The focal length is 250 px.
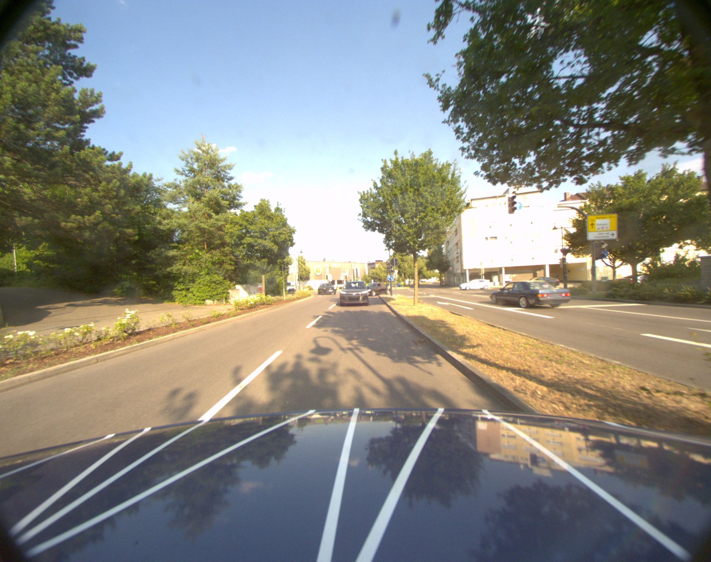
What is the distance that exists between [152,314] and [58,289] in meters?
15.0

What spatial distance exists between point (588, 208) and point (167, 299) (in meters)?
32.9

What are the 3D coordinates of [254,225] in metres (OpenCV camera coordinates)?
(-6.14, -3.51, 14.93)

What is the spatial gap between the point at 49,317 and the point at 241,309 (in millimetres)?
7991

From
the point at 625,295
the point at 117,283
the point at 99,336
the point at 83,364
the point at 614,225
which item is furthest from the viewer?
the point at 117,283

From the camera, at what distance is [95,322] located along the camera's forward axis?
35.0ft

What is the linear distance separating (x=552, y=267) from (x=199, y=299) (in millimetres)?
55256

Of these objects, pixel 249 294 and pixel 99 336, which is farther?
pixel 249 294

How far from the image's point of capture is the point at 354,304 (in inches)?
700

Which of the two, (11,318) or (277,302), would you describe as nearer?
(11,318)

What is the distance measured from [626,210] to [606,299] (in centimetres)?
707

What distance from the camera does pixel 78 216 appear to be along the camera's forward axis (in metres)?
12.0

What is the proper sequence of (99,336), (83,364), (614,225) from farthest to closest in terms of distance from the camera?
(614,225) → (99,336) → (83,364)

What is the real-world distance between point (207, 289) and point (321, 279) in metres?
58.5

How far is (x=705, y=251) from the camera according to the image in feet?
96.0

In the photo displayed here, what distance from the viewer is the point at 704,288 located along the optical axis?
425 inches

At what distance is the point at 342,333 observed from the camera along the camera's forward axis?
8.11 metres

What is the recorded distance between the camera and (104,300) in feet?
54.7

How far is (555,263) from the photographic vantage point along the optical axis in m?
42.5

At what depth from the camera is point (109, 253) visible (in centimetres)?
1734

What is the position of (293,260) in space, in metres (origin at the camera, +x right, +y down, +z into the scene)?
(-8.01, -2.94, 31.46)

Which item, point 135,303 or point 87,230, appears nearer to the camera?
point 87,230

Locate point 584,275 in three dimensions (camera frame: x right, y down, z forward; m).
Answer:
(35.41, -1.35, 38.75)
